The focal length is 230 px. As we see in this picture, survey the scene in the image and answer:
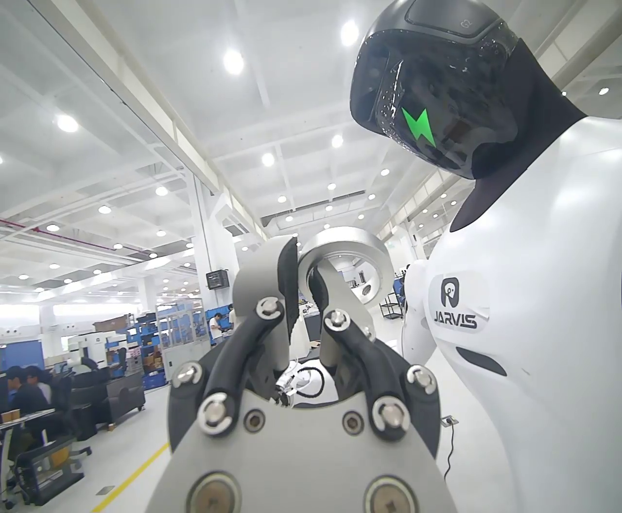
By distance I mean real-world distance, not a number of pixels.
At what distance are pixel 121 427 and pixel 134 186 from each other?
449.8 cm

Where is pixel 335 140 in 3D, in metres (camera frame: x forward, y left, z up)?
(5.418, -0.762, 2.809)

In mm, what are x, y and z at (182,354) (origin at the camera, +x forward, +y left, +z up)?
(5689, 2998, -2366)

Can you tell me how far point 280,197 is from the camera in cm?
713.8

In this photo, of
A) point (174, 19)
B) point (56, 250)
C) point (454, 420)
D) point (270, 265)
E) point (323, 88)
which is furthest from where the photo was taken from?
point (56, 250)

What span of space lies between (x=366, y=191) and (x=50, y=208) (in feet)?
26.44

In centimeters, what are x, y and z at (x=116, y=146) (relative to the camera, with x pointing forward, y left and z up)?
(415.1, 349.5, 211.9)

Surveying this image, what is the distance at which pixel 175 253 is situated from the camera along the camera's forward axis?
729.9 centimetres

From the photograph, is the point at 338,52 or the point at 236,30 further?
the point at 338,52

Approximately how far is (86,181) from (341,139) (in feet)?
17.75

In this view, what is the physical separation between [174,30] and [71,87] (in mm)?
1746

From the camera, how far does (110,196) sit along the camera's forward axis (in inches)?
194.31

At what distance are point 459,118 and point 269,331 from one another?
315 mm

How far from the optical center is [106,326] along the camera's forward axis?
5976 millimetres

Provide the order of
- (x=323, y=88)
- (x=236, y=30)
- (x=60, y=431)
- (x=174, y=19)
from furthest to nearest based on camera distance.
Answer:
(x=323, y=88)
(x=236, y=30)
(x=174, y=19)
(x=60, y=431)

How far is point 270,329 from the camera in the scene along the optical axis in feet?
0.27

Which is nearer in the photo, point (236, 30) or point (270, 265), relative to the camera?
point (270, 265)

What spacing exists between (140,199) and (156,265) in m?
2.57

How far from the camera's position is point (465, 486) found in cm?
115.5

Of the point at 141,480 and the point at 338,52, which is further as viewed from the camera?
the point at 338,52

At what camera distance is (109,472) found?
2049 millimetres

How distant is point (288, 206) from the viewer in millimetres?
7627

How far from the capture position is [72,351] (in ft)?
11.02
